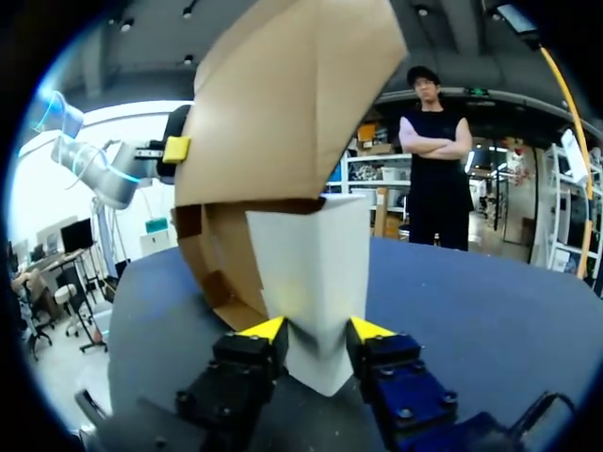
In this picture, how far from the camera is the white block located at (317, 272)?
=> 8.3 centimetres
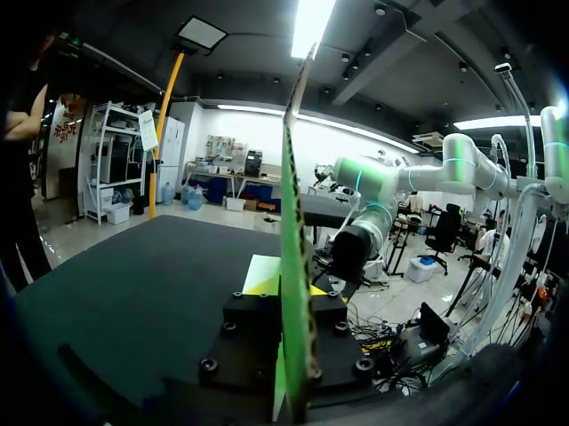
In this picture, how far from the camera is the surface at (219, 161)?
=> 470.3 centimetres
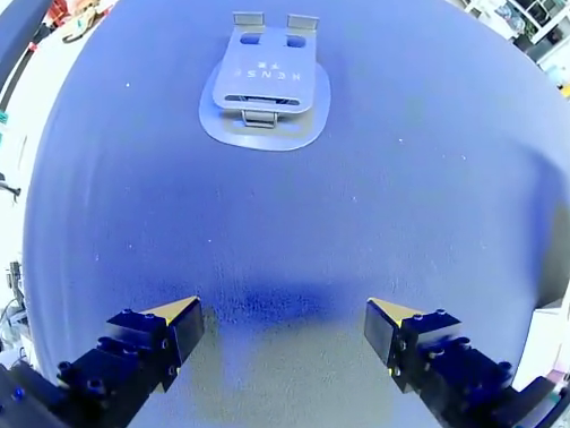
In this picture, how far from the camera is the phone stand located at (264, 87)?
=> 12.0 centimetres
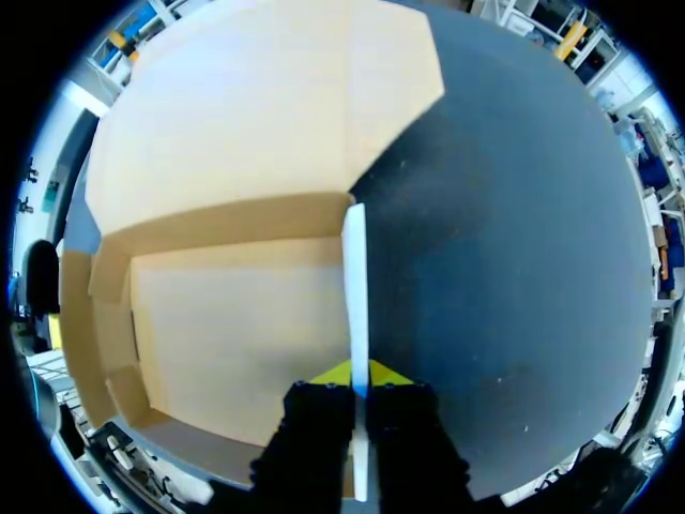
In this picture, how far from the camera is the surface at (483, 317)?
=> 11.1 centimetres
